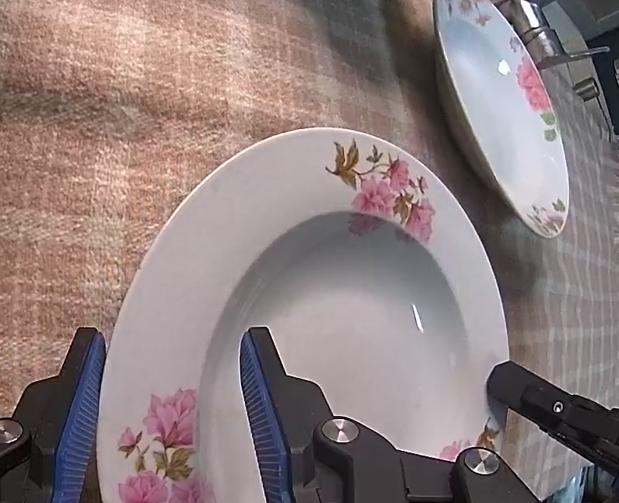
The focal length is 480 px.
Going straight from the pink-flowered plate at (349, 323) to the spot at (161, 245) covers 0.091 metres.
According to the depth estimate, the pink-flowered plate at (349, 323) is 0.188 metres from the camera.
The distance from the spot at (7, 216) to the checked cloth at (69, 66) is 0.055 metres.
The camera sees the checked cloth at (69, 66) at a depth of 0.135 metres.
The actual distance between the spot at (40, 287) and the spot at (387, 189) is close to 0.133 metres.
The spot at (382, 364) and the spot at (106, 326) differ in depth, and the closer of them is the spot at (106, 326).
